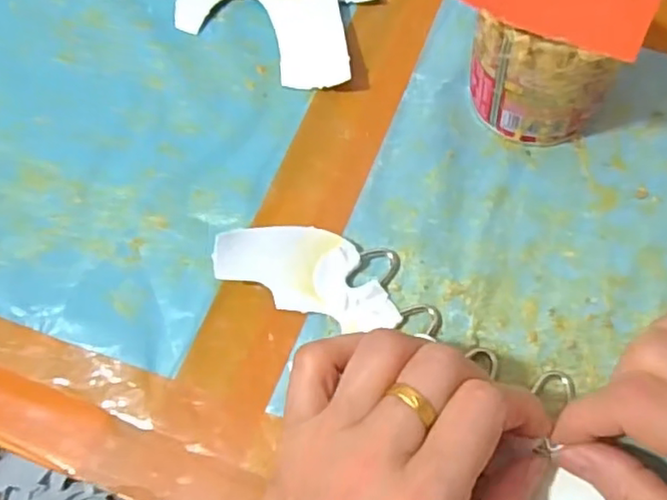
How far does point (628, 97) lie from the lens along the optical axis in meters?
0.306

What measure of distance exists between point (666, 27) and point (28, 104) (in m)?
0.335

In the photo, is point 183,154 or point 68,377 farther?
point 183,154

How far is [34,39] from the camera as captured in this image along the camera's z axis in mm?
360

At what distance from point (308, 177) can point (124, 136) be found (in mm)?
99

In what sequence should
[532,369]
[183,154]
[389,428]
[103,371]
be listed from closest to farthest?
[389,428] → [532,369] → [103,371] → [183,154]

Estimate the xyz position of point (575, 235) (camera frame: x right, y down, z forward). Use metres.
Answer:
(0.111, -0.007, 0.280)

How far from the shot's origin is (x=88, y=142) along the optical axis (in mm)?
335

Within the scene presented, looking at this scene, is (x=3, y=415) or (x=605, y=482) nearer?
(x=605, y=482)

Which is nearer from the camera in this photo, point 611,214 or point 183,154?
point 611,214

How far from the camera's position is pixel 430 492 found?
0.630 ft

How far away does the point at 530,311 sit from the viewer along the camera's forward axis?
270 millimetres

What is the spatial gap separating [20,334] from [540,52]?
25.4 centimetres

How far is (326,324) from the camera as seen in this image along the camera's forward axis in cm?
28.0

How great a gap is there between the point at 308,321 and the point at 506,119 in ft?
0.429

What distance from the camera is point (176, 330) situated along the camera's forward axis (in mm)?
288

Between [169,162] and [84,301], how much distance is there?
0.252 feet

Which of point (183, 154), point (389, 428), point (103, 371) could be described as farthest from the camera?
point (183, 154)

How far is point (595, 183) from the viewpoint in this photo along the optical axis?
288mm

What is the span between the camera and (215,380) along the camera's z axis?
27.8 centimetres

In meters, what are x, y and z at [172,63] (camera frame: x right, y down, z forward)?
(-0.084, -0.099, 0.346)

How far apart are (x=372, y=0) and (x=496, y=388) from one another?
8.95 inches

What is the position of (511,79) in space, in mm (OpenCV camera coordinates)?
(77, -73, 264)
